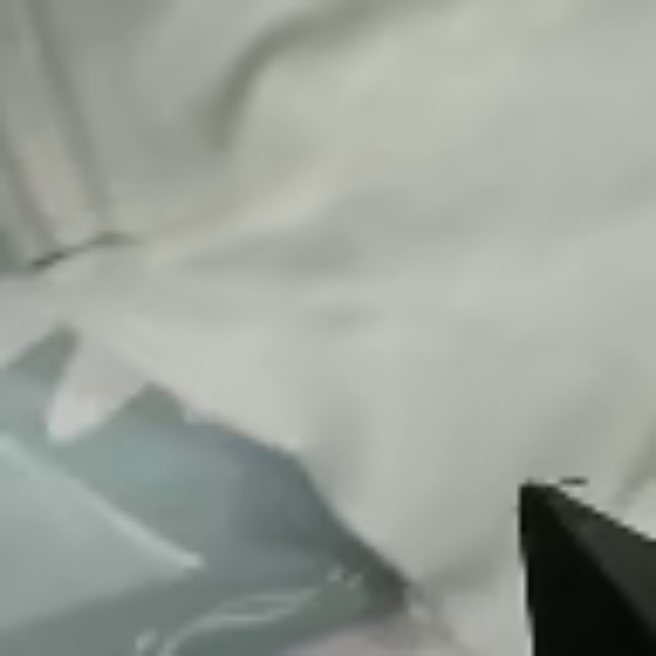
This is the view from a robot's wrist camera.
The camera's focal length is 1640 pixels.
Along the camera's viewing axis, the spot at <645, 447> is 30 centimeters out.
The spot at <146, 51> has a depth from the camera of 16 centimeters.
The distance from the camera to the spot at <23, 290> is 18 centimeters.
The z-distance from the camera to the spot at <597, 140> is 22 centimeters.
